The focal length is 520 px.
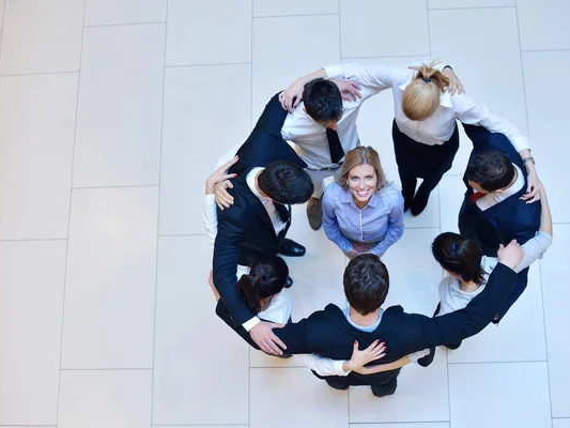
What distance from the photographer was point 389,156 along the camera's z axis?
3.09m

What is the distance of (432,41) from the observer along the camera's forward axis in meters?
3.23

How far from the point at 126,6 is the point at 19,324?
2.13 metres

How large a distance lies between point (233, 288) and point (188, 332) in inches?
38.7

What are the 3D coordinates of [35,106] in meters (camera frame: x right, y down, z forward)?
(-1.62, -0.70, 3.41)

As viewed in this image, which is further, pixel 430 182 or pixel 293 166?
pixel 430 182

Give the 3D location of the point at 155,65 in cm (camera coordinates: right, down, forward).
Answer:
(-83, -95, 337)

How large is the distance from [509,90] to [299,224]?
4.91 ft

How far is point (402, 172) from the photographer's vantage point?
270 cm

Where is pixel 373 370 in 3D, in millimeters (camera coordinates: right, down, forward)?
(341, 601, 2002)

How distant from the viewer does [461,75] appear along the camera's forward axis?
3160 mm

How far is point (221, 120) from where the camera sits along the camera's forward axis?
3.25 m

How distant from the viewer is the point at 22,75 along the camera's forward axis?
3471 millimetres

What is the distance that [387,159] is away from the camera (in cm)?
309

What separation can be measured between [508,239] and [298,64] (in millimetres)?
1772

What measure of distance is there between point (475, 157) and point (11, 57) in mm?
3089

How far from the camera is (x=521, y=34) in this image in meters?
3.20

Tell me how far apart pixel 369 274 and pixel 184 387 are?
5.13 feet

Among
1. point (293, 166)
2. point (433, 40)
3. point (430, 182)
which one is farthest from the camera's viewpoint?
point (433, 40)

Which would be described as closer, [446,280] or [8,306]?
[446,280]

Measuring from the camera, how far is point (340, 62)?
10.6 feet

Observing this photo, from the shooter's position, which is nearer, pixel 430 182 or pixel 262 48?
pixel 430 182

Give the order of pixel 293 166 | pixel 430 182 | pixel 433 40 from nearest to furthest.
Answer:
pixel 293 166
pixel 430 182
pixel 433 40
